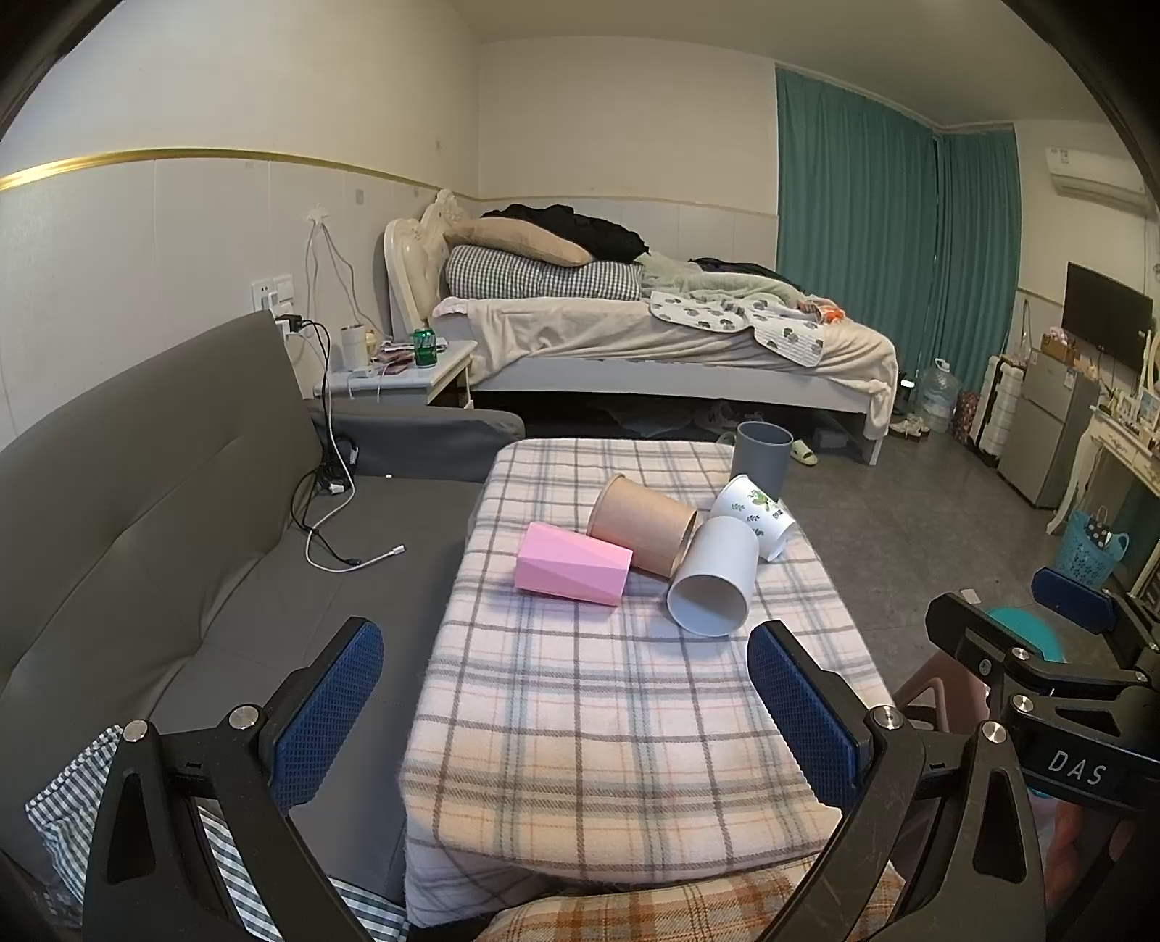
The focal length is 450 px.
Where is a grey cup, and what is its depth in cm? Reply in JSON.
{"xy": [760, 455], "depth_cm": 47.9}
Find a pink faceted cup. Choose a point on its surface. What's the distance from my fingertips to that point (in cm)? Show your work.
Where the fingertips would meet: at (562, 612), depth ≈ 13.1 cm
Pink faceted cup: at (573, 564), depth ≈ 38.0 cm
Forward = object depth - fingertip depth = 38.0 - 13.1 = 24.9 cm
Right of the fingertips ≈ 0.9 cm
Down from the fingertips ≈ 2.3 cm
Straight-line distance = √(forward² + right² + down²) = √(24.9² + 0.9² + 2.3²) = 25.0 cm
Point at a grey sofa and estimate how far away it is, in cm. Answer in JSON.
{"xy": [182, 522], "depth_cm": 55.4}
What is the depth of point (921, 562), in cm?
114.4
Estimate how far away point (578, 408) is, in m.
2.098
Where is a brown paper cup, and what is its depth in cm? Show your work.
Position in the image: (642, 524)
Opposite edges: (594, 506), (686, 547)
Span in the image = √((686 - 594)² + (547 - 506)²) = 101 px
Physical span ≈ 9.3 cm
Distance from the camera = focal length · physical span / span in the image = 450 · 9.3 / 101 = 41.4 cm
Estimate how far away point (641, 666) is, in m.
0.342
